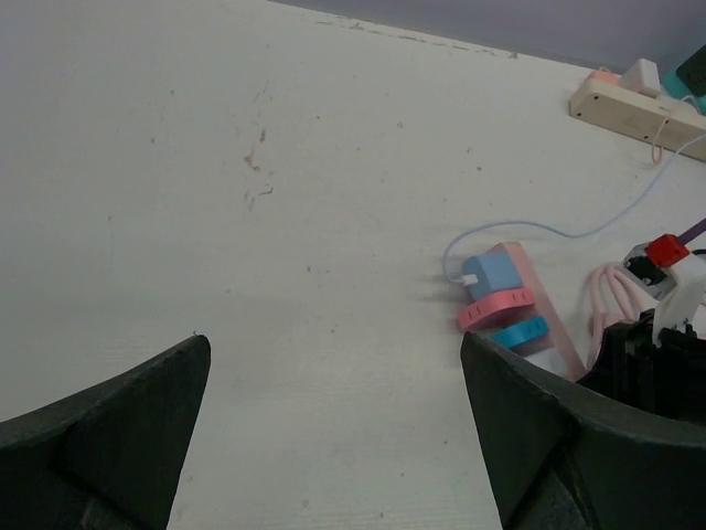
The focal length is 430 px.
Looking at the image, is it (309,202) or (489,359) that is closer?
(489,359)

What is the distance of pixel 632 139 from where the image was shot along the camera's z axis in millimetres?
612

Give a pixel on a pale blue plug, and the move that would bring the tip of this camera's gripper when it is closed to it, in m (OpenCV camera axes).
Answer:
(489,272), offset (0.130, -0.021, 0.259)

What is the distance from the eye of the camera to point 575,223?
1.726ft

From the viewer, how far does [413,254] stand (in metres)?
0.450

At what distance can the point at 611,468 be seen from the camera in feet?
0.210

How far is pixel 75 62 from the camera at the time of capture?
1.396 feet

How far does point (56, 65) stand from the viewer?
1.374 feet

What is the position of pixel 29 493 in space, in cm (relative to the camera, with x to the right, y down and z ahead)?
(-5.1, 3.5, 6.6)

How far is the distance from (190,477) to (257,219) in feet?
0.752

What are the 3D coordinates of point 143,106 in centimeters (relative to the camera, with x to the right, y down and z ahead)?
(-21.7, -16.3, 42.8)

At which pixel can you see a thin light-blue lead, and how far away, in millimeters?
(577, 235), 520 millimeters

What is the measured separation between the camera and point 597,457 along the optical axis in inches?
2.66

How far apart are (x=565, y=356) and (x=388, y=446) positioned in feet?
0.602

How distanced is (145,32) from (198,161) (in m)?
0.170

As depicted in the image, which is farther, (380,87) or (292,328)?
(380,87)

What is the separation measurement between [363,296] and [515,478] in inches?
12.60

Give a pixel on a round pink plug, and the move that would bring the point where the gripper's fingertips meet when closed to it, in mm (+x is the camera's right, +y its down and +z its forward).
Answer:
(496, 310), offset (130, 13, 234)

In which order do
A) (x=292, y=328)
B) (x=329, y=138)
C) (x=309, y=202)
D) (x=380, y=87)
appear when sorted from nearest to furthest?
(x=292, y=328) < (x=309, y=202) < (x=329, y=138) < (x=380, y=87)

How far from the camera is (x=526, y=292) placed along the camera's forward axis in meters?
0.397
